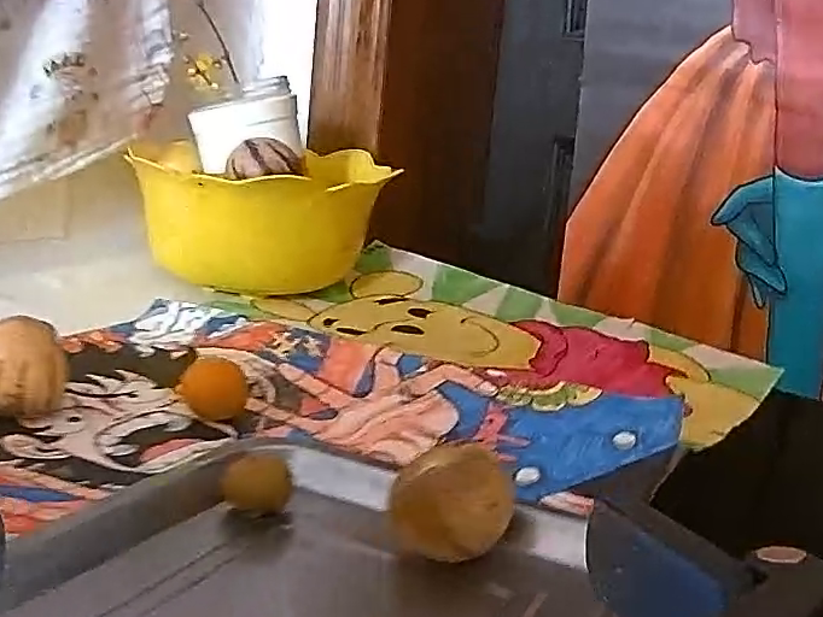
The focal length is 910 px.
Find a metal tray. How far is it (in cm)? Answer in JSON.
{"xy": [161, 615], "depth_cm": 29.3}
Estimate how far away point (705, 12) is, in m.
0.792
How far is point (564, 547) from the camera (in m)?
0.336
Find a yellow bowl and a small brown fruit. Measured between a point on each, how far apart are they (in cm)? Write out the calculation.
Yellow bowl: at (234, 234), depth ≈ 64.3 cm
Small brown fruit: at (19, 365), depth ≈ 42.8 cm
Offset in the image plane ≈ 11.9 cm
Depth offset = 64.3 - 42.8 = 21.5 cm
Distance = √(offset in the image plane² + depth offset²) = √(11.9² + 21.5²) = 24.6 cm
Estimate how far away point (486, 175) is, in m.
0.972
